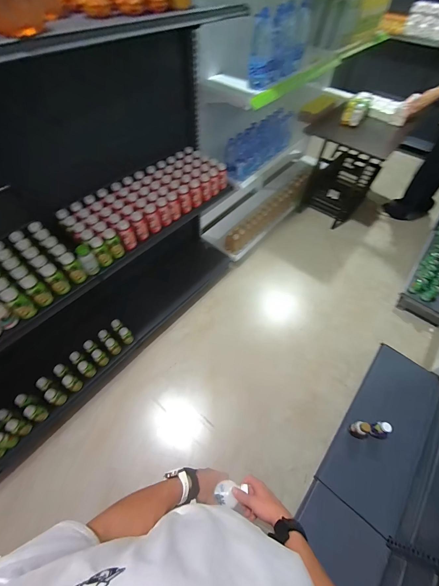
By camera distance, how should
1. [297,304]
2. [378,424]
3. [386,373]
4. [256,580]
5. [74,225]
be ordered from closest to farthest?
[256,580]
[74,225]
[378,424]
[386,373]
[297,304]

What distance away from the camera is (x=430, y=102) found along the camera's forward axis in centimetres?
178.3

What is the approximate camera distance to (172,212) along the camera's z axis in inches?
47.75

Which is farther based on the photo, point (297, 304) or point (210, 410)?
point (297, 304)

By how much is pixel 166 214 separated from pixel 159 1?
0.652 m

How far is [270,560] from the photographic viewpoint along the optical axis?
0.317m

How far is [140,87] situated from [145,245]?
712 millimetres

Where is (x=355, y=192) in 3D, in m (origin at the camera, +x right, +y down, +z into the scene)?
(1.164, -0.849, 2.166)

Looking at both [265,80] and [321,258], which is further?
[321,258]

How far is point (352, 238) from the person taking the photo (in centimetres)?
208.2

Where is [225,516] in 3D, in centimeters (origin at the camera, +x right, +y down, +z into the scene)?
(1.0, 38.5, 42.0)

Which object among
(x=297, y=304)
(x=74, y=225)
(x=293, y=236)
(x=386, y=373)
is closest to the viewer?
(x=74, y=225)

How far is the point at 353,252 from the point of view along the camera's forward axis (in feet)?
6.463

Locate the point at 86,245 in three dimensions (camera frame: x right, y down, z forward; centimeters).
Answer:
(-52.1, -18.2, 98.3)

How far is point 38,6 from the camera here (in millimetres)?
574

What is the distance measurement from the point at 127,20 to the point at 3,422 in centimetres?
163.0

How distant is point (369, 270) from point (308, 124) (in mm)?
1205

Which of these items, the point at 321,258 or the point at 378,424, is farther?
the point at 321,258

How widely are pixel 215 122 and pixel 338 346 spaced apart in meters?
1.552

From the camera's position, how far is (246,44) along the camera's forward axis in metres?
1.361

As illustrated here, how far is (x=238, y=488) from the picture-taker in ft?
1.924

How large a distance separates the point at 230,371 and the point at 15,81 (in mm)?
1597

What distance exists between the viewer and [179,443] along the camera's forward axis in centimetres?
137.8
